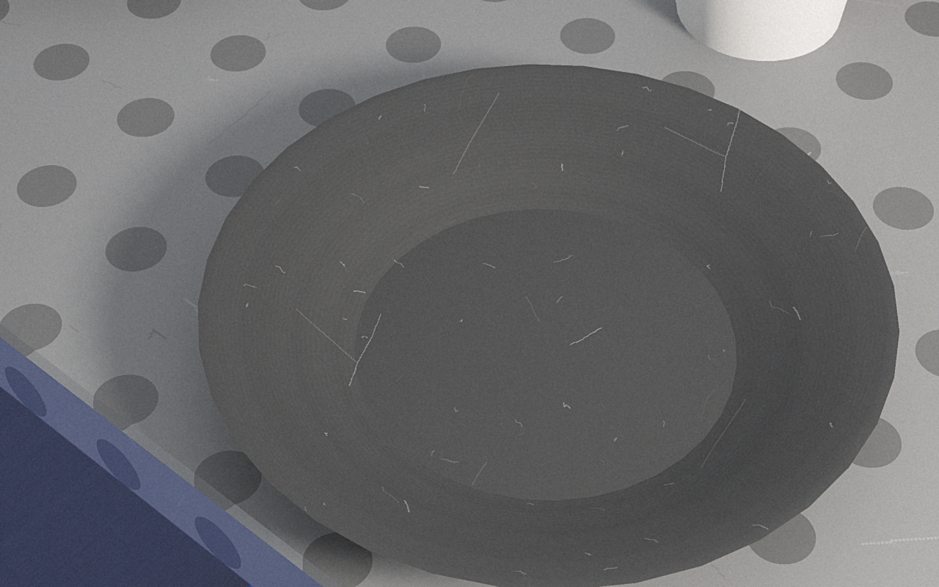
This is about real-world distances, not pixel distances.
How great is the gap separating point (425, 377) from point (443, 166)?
6.7cm

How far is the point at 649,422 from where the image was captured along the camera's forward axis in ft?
1.483

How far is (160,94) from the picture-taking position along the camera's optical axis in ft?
1.763

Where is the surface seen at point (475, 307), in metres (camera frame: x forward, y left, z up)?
(0.477, -0.001, -0.003)

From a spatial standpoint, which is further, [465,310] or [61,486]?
[61,486]

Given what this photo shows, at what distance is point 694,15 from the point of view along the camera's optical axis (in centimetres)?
54.5

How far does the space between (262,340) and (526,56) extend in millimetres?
138

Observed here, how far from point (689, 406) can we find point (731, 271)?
0.044 meters

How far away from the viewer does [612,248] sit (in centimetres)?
49.0

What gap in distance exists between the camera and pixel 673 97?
0.502 metres

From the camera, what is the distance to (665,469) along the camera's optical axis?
44.2 cm

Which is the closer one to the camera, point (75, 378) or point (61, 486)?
point (75, 378)

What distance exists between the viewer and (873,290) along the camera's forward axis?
1.497 feet

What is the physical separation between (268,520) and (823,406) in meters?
0.131

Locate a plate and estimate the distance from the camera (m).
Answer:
[548, 326], 0.472 m

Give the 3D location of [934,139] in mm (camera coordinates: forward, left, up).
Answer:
(522, -128, 42)

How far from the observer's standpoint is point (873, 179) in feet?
1.680

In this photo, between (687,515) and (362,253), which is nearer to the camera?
(687,515)
